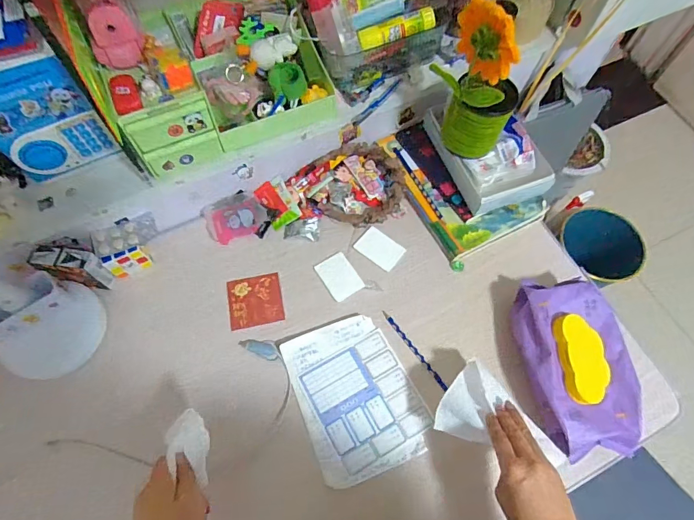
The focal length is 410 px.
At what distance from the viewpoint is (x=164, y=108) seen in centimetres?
49.1

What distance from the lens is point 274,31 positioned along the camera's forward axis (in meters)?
0.607

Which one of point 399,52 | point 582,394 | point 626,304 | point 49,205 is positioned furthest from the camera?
point 626,304

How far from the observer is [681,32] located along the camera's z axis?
65.63 inches

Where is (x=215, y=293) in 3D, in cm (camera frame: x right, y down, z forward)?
(-20.3, 5.1, 63.7)

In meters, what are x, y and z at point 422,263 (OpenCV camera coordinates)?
(0.120, 0.006, 0.658)

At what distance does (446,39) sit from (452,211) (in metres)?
0.275

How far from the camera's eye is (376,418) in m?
0.566

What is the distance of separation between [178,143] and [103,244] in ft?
0.683

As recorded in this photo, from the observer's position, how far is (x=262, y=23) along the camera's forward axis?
59.6cm

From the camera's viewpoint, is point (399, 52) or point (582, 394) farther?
point (399, 52)

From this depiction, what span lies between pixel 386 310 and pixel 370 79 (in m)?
0.364

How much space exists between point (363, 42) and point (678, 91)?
1903 mm

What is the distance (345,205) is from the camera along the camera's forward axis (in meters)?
0.695

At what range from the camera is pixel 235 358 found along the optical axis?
1.945ft

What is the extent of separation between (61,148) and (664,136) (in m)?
2.197

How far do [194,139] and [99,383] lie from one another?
0.368m

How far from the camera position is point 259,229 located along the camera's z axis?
0.674m

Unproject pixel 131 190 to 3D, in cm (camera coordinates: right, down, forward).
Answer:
(-31.2, -10.1, 60.1)

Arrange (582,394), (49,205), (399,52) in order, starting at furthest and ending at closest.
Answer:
(399,52)
(49,205)
(582,394)

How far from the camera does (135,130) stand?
1.641 ft

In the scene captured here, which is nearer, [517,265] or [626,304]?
[517,265]
